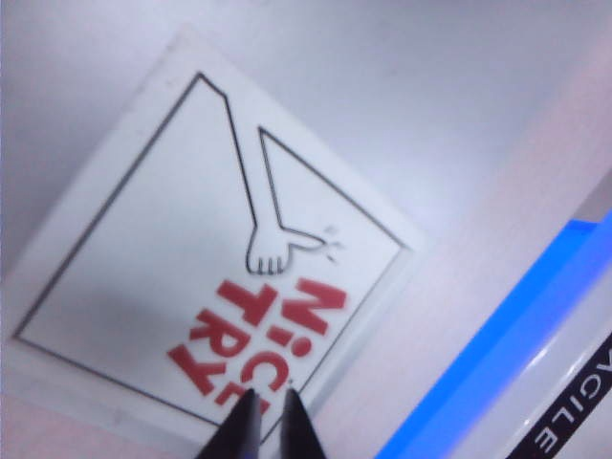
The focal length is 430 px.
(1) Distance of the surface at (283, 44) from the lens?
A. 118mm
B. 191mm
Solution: A
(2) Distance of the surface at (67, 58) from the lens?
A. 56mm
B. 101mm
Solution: B
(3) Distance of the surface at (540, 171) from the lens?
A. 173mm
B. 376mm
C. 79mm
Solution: A
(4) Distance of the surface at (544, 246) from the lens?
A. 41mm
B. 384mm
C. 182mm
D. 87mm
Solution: C
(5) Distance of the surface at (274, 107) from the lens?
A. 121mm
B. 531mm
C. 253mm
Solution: A
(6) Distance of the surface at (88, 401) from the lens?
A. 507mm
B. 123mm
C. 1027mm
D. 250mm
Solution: B
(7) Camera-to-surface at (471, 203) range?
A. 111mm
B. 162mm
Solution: B
